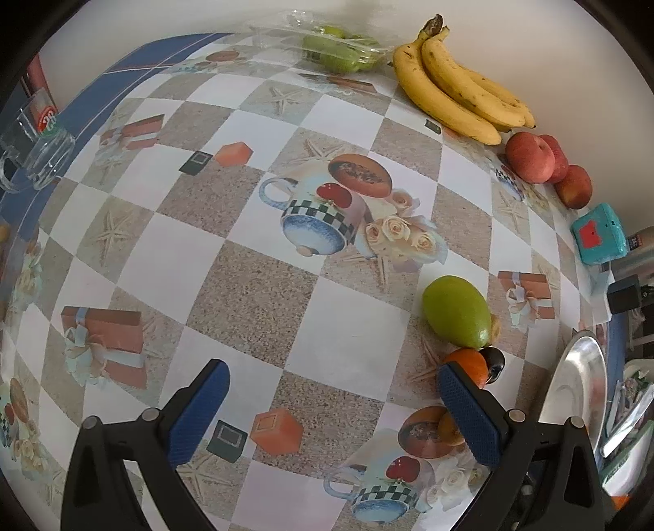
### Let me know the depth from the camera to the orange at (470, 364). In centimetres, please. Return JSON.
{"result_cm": 12.9}

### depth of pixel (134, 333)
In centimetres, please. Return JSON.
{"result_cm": 12.4}

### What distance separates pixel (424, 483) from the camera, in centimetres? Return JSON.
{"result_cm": 13.1}

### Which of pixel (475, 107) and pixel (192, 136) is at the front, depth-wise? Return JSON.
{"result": "pixel (192, 136)"}

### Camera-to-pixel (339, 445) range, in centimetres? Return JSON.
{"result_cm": 13.2}

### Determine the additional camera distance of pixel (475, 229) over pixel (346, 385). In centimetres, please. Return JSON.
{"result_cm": 5.0}

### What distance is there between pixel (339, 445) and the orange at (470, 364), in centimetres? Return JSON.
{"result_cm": 9.3}

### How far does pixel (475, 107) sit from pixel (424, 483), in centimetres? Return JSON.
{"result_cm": 36.9}

